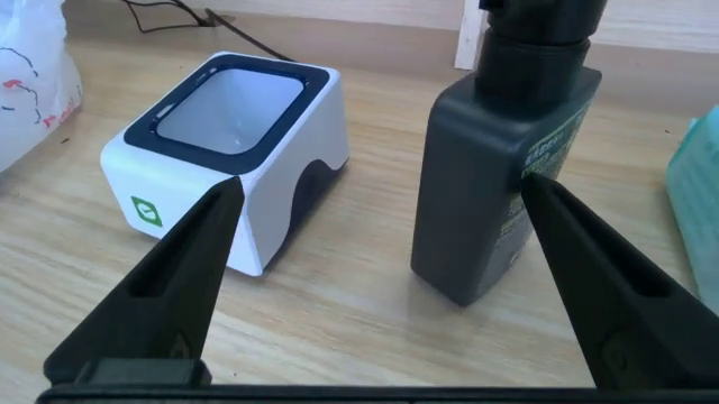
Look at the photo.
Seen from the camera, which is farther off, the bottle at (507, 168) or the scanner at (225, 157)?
The scanner

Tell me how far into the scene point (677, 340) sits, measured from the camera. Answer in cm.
About 6.5 cm

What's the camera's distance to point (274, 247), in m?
About 0.189 m

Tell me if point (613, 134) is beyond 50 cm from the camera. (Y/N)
N

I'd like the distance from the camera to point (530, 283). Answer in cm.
About 18.6 cm

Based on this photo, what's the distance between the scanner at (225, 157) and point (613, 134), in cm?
About 28.0 cm

